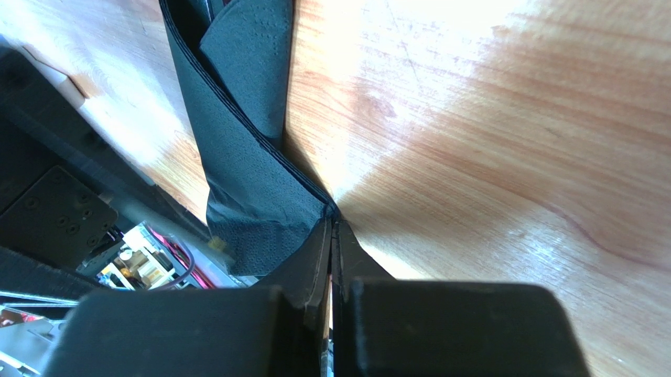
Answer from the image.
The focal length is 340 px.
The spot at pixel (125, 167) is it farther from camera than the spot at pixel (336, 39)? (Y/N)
Y.
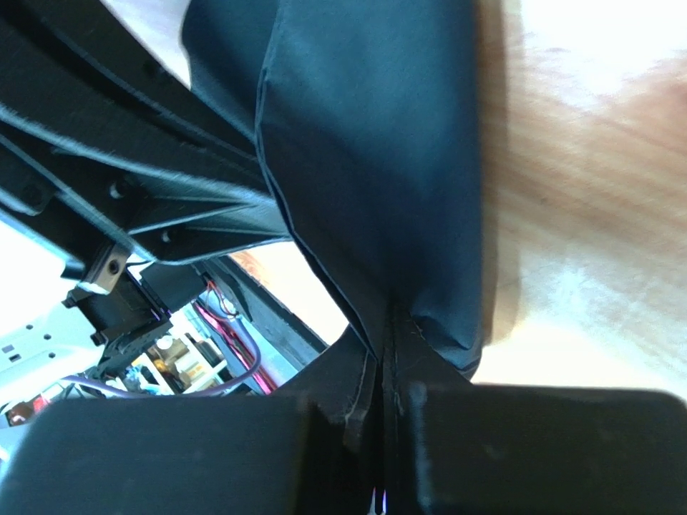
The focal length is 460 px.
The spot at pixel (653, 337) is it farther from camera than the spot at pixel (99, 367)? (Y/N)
N.
